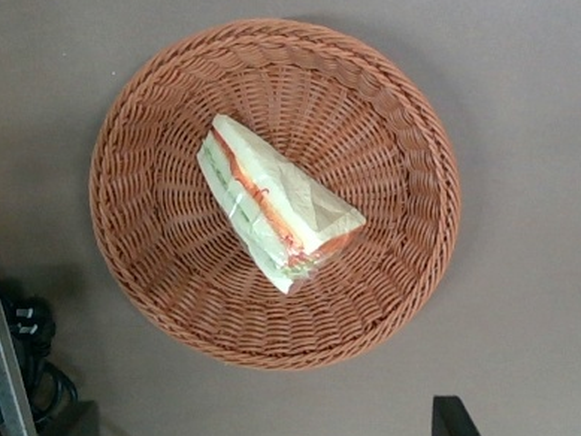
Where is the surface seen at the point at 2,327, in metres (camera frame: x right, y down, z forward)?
(-0.232, 0.088, 0.504)

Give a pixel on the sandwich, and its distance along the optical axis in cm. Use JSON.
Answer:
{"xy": [280, 202], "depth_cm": 41.2}

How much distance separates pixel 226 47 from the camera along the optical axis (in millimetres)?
425

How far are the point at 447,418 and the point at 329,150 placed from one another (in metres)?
0.363

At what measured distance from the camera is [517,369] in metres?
0.558

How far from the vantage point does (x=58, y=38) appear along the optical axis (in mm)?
486

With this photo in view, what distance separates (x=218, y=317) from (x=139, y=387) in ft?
0.442

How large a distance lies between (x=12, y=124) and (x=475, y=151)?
1.308 ft

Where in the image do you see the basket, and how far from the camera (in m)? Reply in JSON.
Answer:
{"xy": [168, 108], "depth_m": 0.475}

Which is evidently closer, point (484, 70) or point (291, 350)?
point (484, 70)

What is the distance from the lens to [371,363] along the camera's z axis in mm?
569

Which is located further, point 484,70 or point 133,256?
point 133,256

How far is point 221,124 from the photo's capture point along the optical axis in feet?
1.498

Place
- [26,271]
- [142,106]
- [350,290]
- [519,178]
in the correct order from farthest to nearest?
[26,271] → [350,290] → [519,178] → [142,106]

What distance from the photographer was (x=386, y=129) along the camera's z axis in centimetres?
47.2

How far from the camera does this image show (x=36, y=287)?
22.46 inches

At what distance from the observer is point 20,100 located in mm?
508

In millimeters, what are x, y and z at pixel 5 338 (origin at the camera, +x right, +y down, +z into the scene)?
(-232, 97, 509)

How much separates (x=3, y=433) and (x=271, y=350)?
0.311 m
